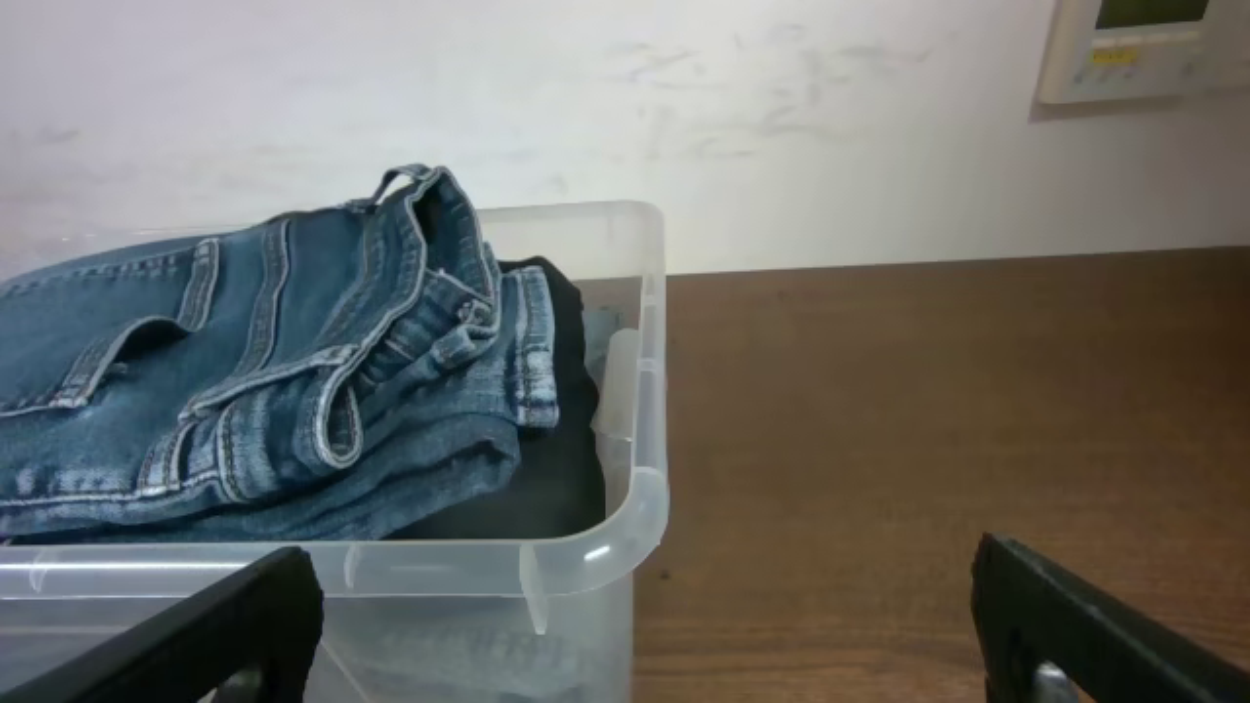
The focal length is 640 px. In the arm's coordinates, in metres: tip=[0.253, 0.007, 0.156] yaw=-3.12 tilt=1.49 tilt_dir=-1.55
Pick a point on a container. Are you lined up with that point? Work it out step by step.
Container: at (465, 621)
Spot straight below the gripper: below the image
Offset right in the image ≈ -0.046 m
Offset up in the image ≈ 0.047 m
Image right, in the arm's axes = (cos(yaw), sin(yaw)) = (cos(-3.12), sin(-3.12)) = (-1.000, -0.022)
Image up, in the arm's axes = (-sin(yaw), cos(yaw)) = (0.022, -1.000)
Move = offset right × image right + offset up × image up = -0.046 × (-1.000, -0.022) + 0.047 × (0.022, -1.000) = (0.047, -0.046) m
New position = tip + move = (0.253, 0.007) + (0.047, -0.046) = (0.300, -0.039) m
Length of the move = √(0.047² + (-0.046)²) = 0.066 m
Lined up (within 0.02 m)? 0.066 ≥ 0.02, so no
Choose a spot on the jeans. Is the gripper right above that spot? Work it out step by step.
Jeans: at (276, 379)
Spot straight below the gripper: below the image
Offset right in the image ≈ -0.119 m
Offset up in the image ≈ 0.116 m
Image right, in the arm's axes = (cos(yaw), sin(yaw)) = (cos(-3.12), sin(-3.12)) = (-1.000, -0.022)
Image up, in the arm's axes = (-sin(yaw), cos(yaw)) = (0.022, -1.000)
Move = offset right × image right + offset up × image up = -0.119 × (-1.000, -0.022) + 0.116 × (0.022, -1.000) = (0.122, -0.113) m
New position = tip + move = (0.253, 0.007) + (0.122, -0.113) = (0.375, -0.106) m
Length of the move = √(0.122² + (-0.113)²) = 0.166 m
Lined up (within 0.02 m)? 0.166 ≥ 0.02, so no
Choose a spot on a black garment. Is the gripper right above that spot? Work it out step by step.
Black garment: at (553, 504)
Spot straight below the gripper: below the image
Offset right in the image ≈ -0.026 m
Offset up in the image ≈ 0.092 m
Image right, in the arm's axes = (cos(yaw), sin(yaw)) = (cos(-3.12), sin(-3.12)) = (-1.000, -0.022)
Image up, in the arm's axes = (-sin(yaw), cos(yaw)) = (0.022, -1.000)
Move = offset right × image right + offset up × image up = -0.026 × (-1.000, -0.022) + 0.092 × (0.022, -1.000) = (0.028, -0.091) m
New position = tip + move = (0.253, 0.007) + (0.028, -0.091) = (0.281, -0.084) m
Length of the move = √(0.028² + (-0.091)²) = 0.095 m
Lined up (within 0.02 m)? 0.095 ≥ 0.02, so no
